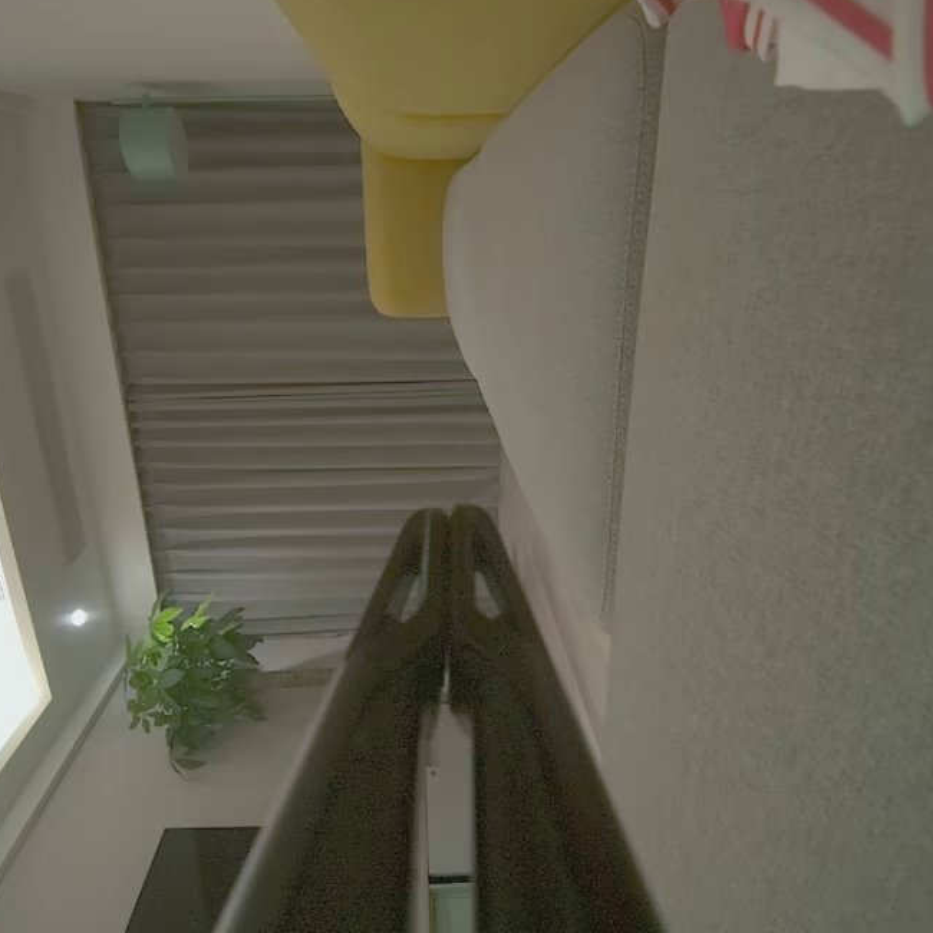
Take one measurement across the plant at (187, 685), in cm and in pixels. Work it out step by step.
True size ≈ 57.2 cm
Endpoints: (126, 690), (249, 681)
Size in the image = √((249 − 126)² + (690 − 681)²) = 123 px
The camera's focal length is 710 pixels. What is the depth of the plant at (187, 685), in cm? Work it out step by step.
Distance = focal length × true size ÷ size in the image = 710 × 57.2 ÷ 123 = 330.2 cm
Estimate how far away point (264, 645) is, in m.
4.18
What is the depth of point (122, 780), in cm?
321.8
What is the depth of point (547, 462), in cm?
74.0
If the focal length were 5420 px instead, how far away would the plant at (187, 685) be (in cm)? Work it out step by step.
Distance = focal length × true size ÷ size in the image = 5420 × 57.2 ÷ 123 = 2520.5 cm
